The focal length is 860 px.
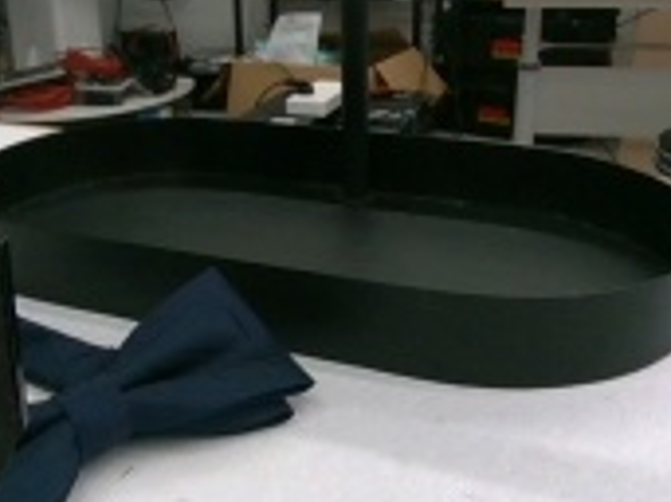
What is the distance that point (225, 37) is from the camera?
3476 millimetres

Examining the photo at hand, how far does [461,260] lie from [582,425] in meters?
0.116

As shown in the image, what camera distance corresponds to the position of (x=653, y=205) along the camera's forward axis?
0.341m

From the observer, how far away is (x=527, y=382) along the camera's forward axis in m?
0.253

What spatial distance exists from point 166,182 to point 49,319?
152mm

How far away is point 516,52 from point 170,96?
1.197 metres

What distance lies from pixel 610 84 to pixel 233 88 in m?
1.311

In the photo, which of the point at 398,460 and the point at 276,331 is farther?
the point at 276,331

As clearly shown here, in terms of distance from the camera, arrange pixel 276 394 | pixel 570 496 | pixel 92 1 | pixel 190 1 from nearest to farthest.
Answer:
pixel 570 496
pixel 276 394
pixel 92 1
pixel 190 1

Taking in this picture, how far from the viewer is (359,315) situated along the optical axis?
10.16 inches

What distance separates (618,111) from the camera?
1841 millimetres

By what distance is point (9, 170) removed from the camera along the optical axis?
39.0cm

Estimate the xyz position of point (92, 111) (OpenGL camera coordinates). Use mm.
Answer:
(-815, 465, -2797)

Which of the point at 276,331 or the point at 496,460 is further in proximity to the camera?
the point at 276,331

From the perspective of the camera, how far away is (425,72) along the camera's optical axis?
2.809 meters

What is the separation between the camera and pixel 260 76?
2723 millimetres

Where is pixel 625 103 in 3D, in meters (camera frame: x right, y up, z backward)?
(0.605, 0.309, -1.835)
